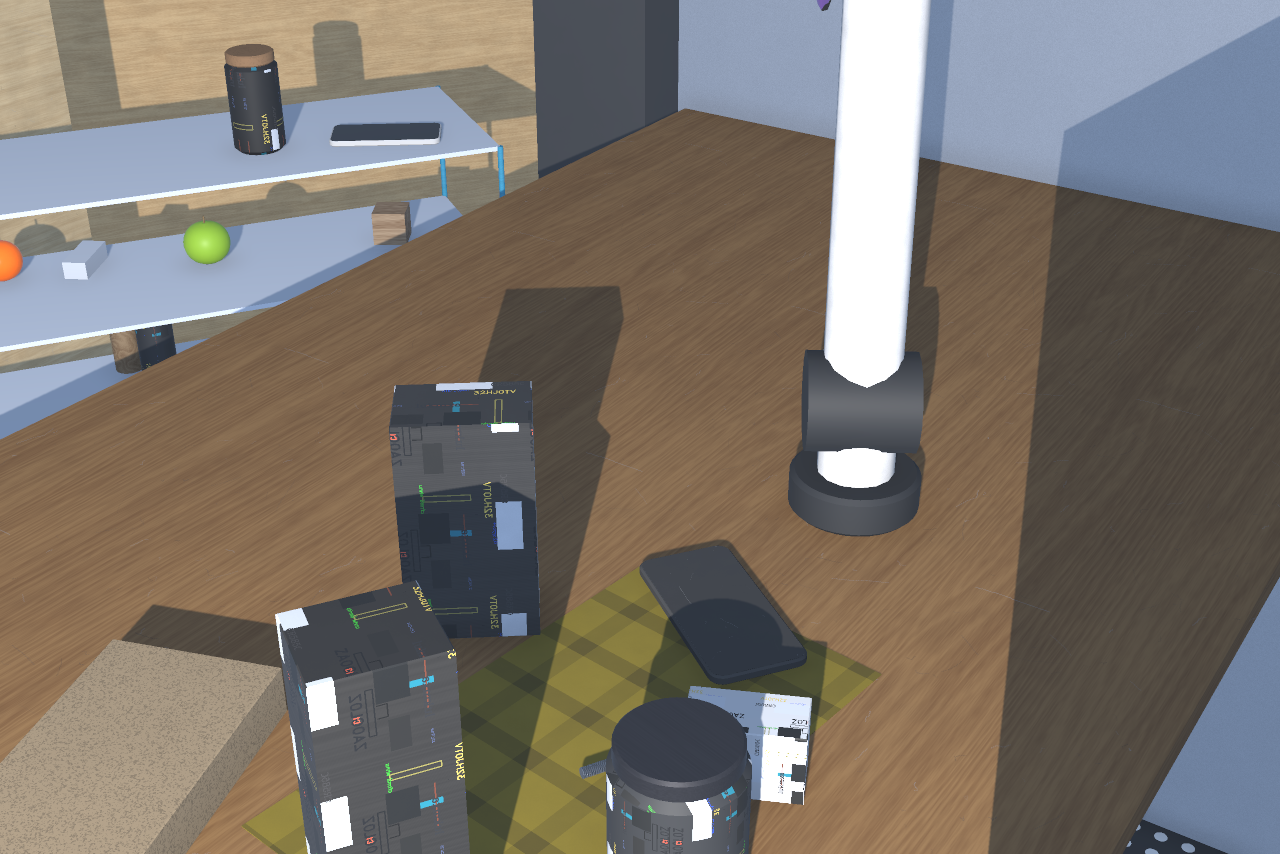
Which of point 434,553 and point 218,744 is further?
point 434,553

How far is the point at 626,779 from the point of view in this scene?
2.991 feet

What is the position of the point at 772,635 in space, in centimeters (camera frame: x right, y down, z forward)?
(9.7, 15.3, 117.1)

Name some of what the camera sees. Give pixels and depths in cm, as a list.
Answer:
- phone (722,615): 119.3 cm

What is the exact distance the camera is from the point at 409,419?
1.10 meters

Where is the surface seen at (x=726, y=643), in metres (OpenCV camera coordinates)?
(0.063, 0.158, 1.163)

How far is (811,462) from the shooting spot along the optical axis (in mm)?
1338

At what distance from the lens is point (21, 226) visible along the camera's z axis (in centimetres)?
249.5

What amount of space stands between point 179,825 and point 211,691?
11.3 centimetres

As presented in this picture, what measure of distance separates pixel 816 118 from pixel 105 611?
127.5 centimetres

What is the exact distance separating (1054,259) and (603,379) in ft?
1.91

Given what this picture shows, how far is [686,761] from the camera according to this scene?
35.89 inches

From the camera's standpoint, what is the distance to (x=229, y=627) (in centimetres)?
119.5

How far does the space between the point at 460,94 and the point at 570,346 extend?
1.79m

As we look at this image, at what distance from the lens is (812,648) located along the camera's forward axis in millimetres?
1171

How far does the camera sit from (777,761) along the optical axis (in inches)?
39.84

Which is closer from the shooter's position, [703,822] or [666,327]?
[703,822]

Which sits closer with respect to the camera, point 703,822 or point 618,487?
point 703,822
